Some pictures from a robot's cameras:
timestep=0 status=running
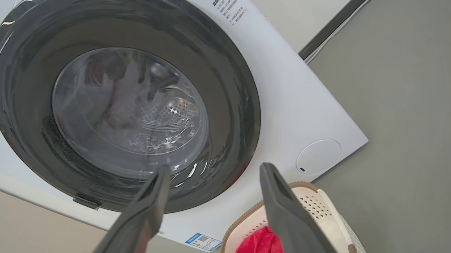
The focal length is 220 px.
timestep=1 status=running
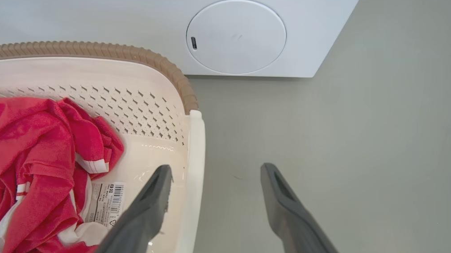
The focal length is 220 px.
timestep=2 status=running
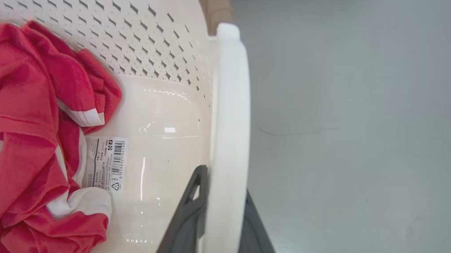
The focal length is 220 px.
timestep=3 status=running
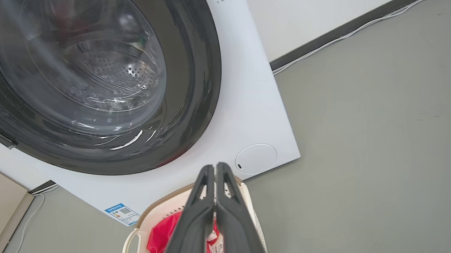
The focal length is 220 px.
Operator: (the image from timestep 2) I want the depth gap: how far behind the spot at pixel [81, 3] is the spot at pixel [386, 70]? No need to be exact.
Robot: ~9 cm
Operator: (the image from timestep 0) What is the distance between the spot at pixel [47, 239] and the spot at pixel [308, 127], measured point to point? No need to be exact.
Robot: ~169 cm
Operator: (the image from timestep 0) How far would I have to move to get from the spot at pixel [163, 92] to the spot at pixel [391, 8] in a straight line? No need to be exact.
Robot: ~87 cm
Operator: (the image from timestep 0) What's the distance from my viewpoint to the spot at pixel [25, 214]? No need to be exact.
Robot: ~127 cm
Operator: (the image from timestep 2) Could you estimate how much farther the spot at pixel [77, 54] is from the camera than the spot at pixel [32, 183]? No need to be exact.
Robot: ~3 cm
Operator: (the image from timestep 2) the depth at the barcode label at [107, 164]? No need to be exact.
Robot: ~21 cm
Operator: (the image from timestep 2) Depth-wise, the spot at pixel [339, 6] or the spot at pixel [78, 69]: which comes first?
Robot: the spot at pixel [78, 69]
